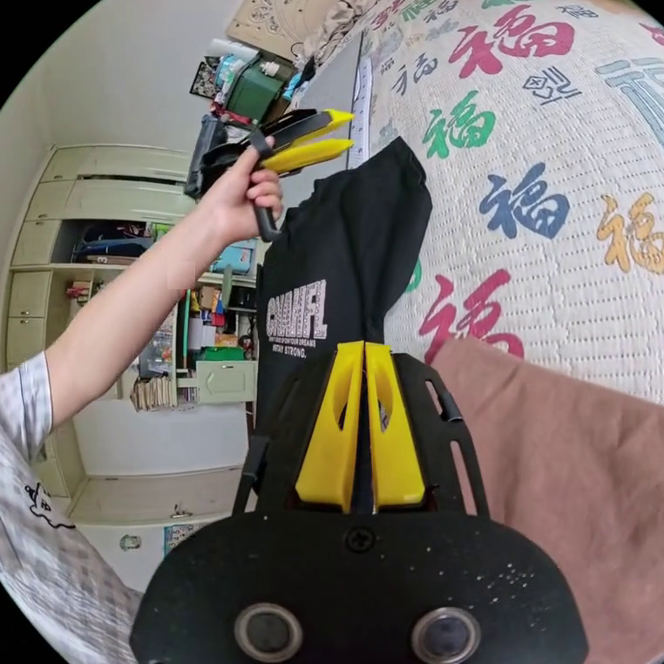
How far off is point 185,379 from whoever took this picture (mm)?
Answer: about 1974 millimeters
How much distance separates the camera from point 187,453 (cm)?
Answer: about 228.1 centimeters
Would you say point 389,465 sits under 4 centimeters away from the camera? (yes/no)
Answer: no
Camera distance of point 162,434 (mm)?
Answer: about 2147 millimeters
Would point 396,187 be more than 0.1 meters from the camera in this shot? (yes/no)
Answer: yes
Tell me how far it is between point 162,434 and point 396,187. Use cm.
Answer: about 294.2 centimeters
